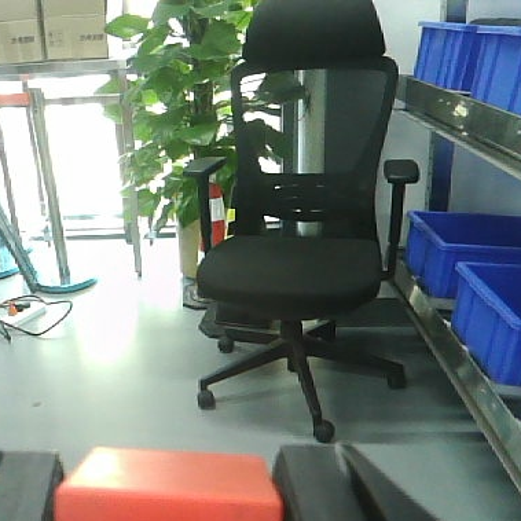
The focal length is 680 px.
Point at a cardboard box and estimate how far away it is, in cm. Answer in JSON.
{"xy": [73, 37], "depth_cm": 269.5}
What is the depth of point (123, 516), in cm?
8.8
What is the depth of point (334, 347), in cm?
208.1
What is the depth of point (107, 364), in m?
2.35
